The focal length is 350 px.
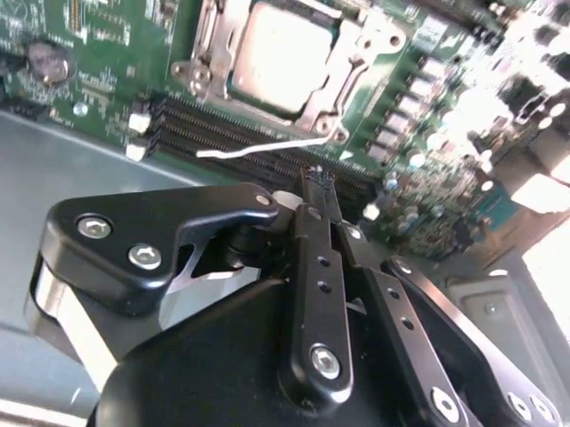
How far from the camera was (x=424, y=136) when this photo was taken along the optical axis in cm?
19.2

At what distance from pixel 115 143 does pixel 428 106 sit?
186 millimetres

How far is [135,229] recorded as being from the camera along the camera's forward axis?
0.077m

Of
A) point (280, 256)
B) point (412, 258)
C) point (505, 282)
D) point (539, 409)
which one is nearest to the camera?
point (539, 409)

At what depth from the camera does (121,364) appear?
0.186ft

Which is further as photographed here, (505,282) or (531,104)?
(505,282)

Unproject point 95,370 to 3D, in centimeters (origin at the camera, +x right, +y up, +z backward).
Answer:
(-3.5, -3.0, -6.5)

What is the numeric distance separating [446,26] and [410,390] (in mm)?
159

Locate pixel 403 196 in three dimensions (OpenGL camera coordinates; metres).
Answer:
(0.076, 0.010, -0.224)

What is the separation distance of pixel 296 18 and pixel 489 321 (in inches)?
6.93

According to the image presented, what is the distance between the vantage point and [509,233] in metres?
0.208

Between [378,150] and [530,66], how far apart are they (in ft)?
0.264

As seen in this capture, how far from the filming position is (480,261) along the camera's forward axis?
22.1 centimetres

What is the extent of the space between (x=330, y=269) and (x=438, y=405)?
38mm

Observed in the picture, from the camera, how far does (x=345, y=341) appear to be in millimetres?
70

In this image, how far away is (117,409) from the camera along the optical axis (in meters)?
0.050

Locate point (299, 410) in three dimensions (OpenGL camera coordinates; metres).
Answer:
(0.003, -0.034, -0.060)

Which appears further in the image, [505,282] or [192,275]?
[505,282]

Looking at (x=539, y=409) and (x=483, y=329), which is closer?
(x=539, y=409)

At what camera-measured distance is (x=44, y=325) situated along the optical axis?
0.078 meters

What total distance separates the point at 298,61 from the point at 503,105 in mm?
109

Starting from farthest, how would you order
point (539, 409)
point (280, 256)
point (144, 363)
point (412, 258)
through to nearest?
point (412, 258) > point (280, 256) > point (539, 409) > point (144, 363)

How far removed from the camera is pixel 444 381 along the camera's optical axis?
7.1 cm
